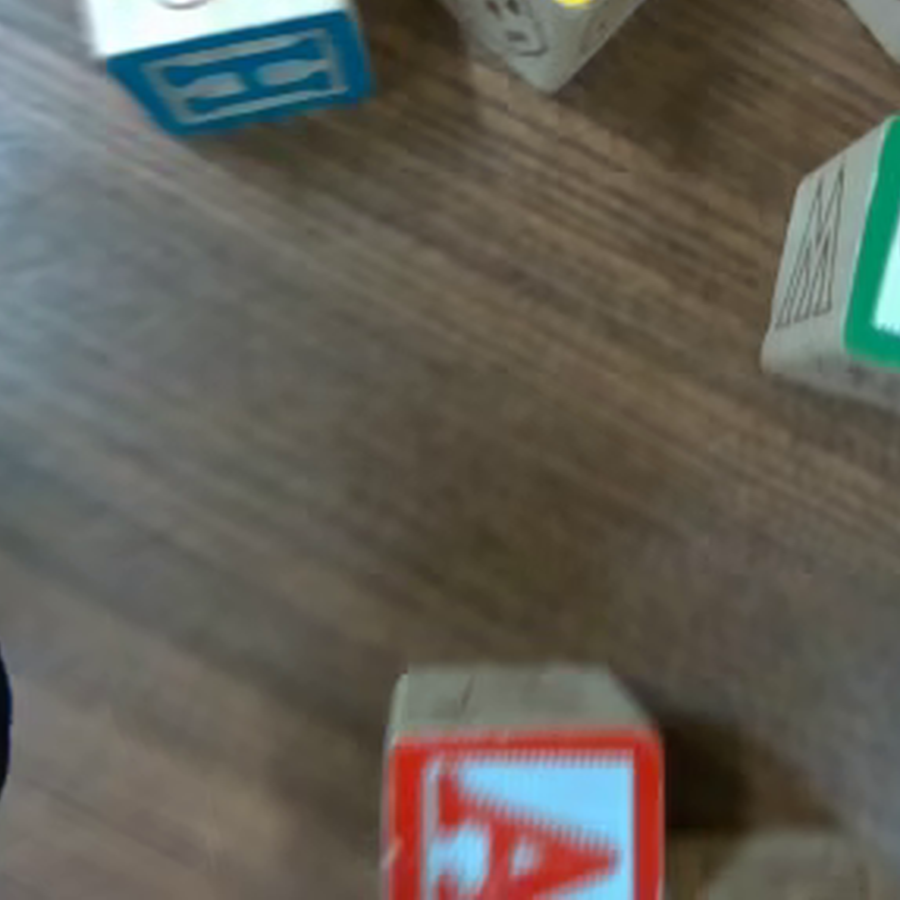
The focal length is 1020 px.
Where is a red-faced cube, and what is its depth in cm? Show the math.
Pixel: (525, 744)
Opposite edges: (387, 782), (660, 782)
Size in the image = 660 − 387 = 273 px
Physical size ≈ 2.9 cm
Distance = focal length × physical size ÷ size in the image = 1020 × 2.9 ÷ 273 = 10.8 cm
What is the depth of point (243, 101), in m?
0.14
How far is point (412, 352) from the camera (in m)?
0.14
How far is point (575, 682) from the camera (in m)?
0.13
